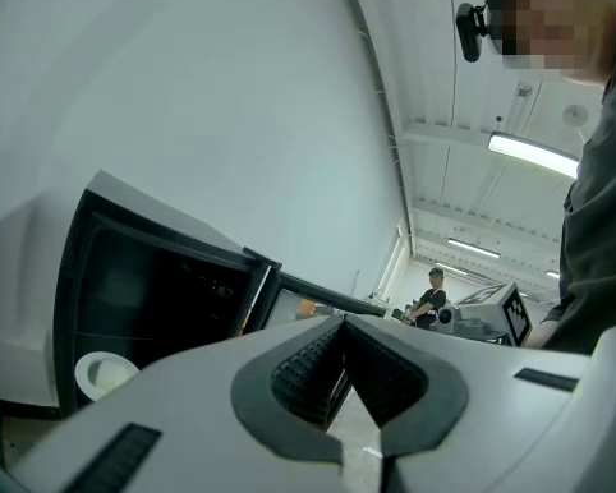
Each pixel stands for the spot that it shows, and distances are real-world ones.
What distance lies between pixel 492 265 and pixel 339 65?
5.149 metres

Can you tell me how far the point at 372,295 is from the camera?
3256mm

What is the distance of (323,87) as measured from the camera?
3.100 feet

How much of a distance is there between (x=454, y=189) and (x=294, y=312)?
10.020 ft

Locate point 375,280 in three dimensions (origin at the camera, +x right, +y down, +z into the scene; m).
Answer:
(1.138, 0.607, 3.202)

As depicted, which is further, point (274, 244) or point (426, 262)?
point (426, 262)

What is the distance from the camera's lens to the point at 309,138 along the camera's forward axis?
3.435ft

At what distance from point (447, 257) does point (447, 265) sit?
197 millimetres

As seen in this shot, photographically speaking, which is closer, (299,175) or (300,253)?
(299,175)

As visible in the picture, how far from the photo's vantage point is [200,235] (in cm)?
37.4

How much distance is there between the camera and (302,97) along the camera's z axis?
876mm

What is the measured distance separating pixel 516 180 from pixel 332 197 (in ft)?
7.609

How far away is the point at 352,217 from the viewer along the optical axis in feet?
5.912

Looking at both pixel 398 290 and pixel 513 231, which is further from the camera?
pixel 398 290

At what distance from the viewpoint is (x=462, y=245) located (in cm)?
312.0

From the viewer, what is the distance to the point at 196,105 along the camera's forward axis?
1.829 ft

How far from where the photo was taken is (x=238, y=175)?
2.682 ft

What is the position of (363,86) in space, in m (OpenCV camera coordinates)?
(0.420, -1.316, 1.211)

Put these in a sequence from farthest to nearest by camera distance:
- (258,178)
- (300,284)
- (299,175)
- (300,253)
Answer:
(300,253) → (299,175) → (258,178) → (300,284)

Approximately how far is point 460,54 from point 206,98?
1765 mm

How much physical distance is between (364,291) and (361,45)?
121.43 inches

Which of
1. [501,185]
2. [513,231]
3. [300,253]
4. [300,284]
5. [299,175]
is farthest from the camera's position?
[513,231]

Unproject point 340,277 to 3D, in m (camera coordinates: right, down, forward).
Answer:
(0.341, 0.339, 2.043)
